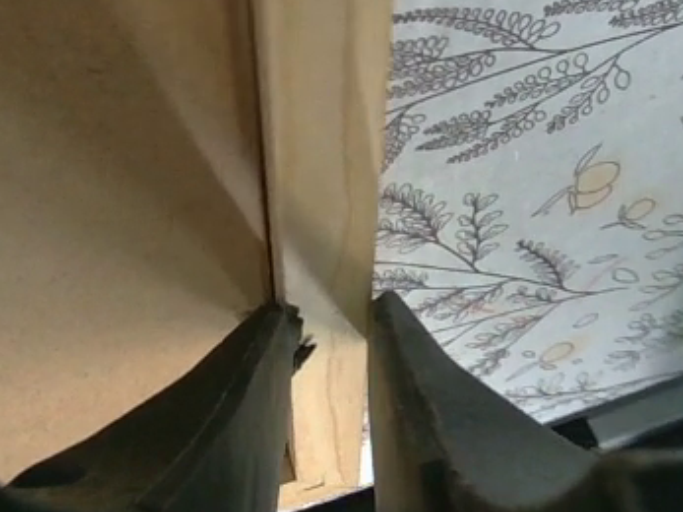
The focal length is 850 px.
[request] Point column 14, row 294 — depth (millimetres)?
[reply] 126 millimetres
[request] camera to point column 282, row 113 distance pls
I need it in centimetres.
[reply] 11.3 centimetres
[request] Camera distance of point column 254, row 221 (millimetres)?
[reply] 133 millimetres
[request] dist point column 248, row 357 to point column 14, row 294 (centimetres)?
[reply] 3.9 centimetres
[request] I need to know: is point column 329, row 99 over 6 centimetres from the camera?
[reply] yes
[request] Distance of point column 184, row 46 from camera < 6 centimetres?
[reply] no
